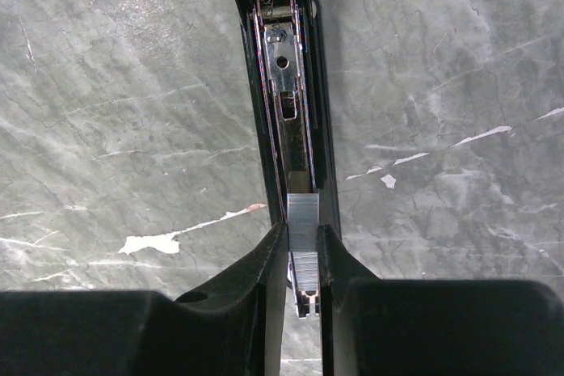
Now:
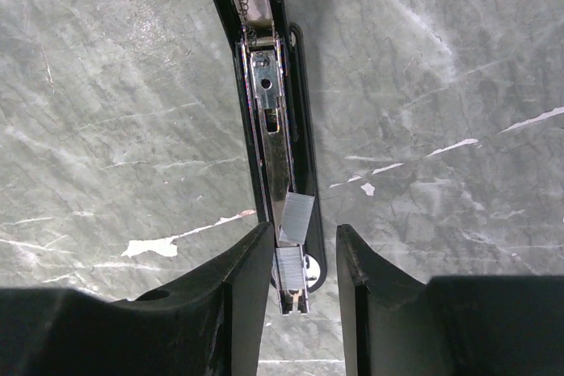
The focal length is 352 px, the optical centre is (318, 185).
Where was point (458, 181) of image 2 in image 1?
[487, 172]
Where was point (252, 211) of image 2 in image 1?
[261, 205]
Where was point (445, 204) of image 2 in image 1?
[471, 198]
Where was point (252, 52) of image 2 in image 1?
[266, 25]
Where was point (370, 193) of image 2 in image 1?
[391, 186]
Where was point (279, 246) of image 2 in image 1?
[292, 246]
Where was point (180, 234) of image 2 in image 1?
[182, 230]
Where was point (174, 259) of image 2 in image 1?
[175, 256]
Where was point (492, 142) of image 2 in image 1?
[527, 130]
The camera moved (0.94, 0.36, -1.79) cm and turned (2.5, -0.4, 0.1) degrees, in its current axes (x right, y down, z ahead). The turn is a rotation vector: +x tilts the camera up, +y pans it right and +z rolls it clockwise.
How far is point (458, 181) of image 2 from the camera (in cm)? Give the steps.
In image 1: (487, 172)
Lens distortion: small
Without the rotation = (487, 172) rotated by (-2.5, 0.4, -0.1) degrees = (490, 187)
Parallax in x = 490 - 458 = 32 px
Pixels from centre = 490 - 318 = 172 px
Depth = (focal length × move right - pixels from centre × move ahead) / parallax = (352 × 0.94 - 172 × (-1.79)) / 32 = (330.88 - (-307.88)) / 32 = 638.76 / 32 = 20.0 cm
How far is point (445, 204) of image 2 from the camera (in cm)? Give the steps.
In image 1: (471, 198)
Lens distortion: small
Without the rotation = (471, 198) rotated by (-2.5, 0.4, -0.1) degrees = (474, 213)
Parallax in x = 474 - 445 = 29 px
Pixels from centre = 474 - 318 = 156 px
Depth = (focal length × move right - pixels from centre × move ahead) / parallax = (352 × 0.94 - 156 × (-1.79)) / 29 = (330.88 - (-279.24)) / 29 = 610.12 / 29 = 21.0 cm
